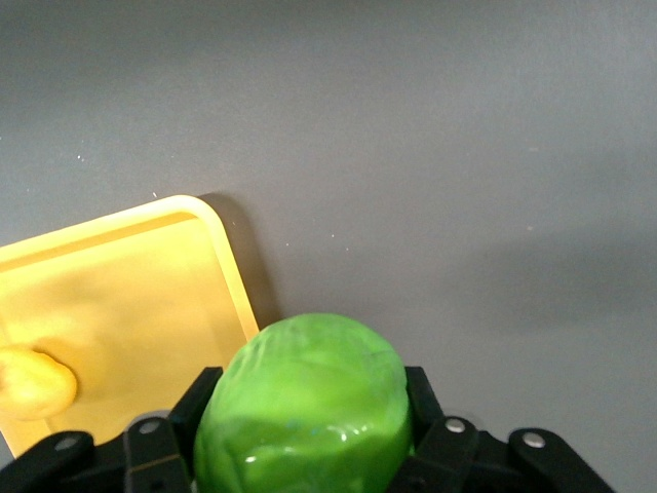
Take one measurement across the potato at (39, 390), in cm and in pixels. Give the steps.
Physical span ≈ 6.4 cm
Edges: (39, 352), (39, 418)
Span in the image = 418 − 352 = 66 px
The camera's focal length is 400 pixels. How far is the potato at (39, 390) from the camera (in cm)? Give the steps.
Distance from the camera = focal length × physical span ÷ span in the image = 400 × 6.4 ÷ 66 = 38.8 cm
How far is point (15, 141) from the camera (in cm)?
37.3
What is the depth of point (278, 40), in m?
0.318
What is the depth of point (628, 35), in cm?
28.3
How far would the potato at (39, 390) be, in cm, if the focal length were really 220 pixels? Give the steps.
Distance from the camera = focal length × physical span ÷ span in the image = 220 × 6.4 ÷ 66 = 21.3 cm
